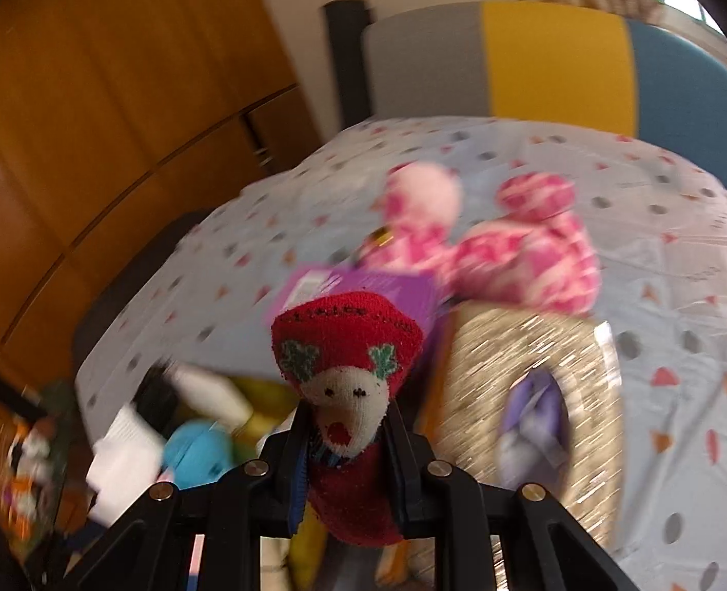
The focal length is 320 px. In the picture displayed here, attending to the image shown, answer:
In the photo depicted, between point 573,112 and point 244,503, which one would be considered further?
point 573,112

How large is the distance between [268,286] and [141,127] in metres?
0.827

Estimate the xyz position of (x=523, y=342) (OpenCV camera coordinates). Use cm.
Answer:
(9.0, 2.5, 16.0)

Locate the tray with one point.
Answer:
(256,391)

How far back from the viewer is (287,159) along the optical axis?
1.246 m

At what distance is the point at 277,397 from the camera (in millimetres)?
263

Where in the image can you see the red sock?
[348, 355]

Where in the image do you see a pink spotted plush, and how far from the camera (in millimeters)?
(507, 242), 244 millimeters

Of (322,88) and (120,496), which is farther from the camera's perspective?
(322,88)

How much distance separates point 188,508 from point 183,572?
19mm

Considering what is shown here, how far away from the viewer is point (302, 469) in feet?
0.268

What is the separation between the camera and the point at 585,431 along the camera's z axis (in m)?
0.118

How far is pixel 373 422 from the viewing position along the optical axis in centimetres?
9.3

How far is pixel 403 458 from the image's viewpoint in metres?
0.083

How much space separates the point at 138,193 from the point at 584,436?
1.122 m

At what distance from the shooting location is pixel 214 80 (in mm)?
864

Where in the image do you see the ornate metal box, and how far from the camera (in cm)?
(523, 406), 13.8 cm

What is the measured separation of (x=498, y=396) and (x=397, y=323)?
0.082 meters

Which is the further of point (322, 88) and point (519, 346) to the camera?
point (322, 88)

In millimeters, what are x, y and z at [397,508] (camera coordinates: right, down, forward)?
(10, 56, 69)

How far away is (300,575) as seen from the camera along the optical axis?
0.539ft
